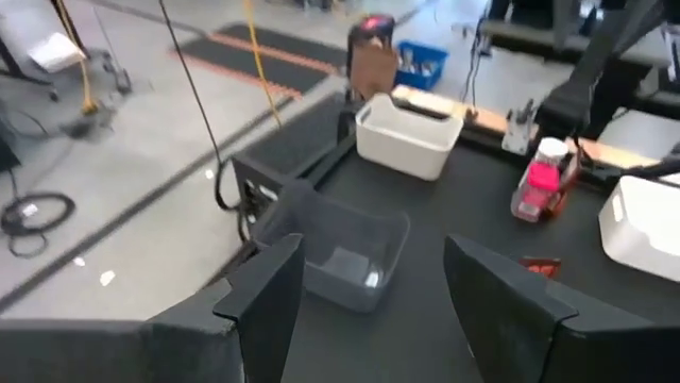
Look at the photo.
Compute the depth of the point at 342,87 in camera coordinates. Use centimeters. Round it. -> Somewhere near 282 cm.
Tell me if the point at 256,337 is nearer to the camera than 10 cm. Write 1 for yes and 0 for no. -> 1
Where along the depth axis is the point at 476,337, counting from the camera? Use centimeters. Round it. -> It's about 9 cm away.
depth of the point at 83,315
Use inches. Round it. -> 52 in, roughly.
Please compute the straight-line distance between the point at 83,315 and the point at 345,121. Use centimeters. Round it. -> About 131 cm apart.
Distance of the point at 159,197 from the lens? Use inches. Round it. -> Maybe 71 in.
